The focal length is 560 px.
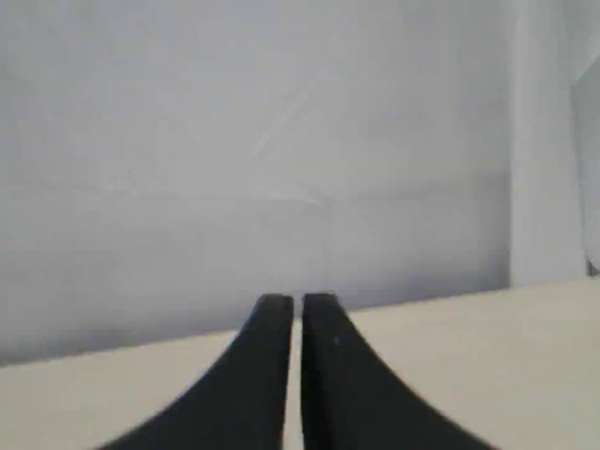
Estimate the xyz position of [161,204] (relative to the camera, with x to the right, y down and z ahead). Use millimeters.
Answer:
(-161, -24, 648)

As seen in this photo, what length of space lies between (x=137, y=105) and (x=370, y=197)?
11.04 inches

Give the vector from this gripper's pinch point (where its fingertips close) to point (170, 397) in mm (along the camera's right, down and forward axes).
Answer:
(-118, 135, 394)

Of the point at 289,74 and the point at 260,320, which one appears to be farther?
the point at 289,74

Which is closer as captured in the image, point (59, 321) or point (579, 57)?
point (579, 57)

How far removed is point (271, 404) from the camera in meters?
0.074

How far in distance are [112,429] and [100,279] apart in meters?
0.240

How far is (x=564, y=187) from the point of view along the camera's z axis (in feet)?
2.008

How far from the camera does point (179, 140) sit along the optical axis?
2.043 feet

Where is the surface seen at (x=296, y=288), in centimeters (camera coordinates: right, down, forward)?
(-0.4, 7.8, 68.5)

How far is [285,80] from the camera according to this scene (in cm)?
60.2

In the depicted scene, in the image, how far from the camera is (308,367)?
0.330ft

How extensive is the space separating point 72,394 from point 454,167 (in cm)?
46.5

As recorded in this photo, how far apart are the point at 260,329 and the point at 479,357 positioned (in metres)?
0.448

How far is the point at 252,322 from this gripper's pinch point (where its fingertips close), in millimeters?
24

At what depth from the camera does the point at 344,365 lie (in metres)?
0.086

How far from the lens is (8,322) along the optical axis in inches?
27.38

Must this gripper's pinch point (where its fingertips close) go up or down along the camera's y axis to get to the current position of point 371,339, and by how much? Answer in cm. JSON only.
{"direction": "down", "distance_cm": 8.8}

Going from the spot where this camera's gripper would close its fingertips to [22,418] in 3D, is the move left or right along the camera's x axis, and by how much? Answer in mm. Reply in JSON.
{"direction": "left", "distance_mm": 252}

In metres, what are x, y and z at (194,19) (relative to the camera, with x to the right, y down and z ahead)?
(-0.111, -0.215, 0.580)

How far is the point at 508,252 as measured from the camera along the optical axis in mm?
670

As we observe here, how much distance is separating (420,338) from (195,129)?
12.82 inches

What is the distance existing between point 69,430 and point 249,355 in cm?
47.0

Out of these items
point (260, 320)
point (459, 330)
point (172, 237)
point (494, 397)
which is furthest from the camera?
point (172, 237)

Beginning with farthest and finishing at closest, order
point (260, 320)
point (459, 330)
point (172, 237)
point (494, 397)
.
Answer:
point (172, 237) → point (459, 330) → point (494, 397) → point (260, 320)

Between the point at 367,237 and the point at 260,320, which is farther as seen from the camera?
the point at 367,237

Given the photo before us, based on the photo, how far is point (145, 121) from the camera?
61.4cm
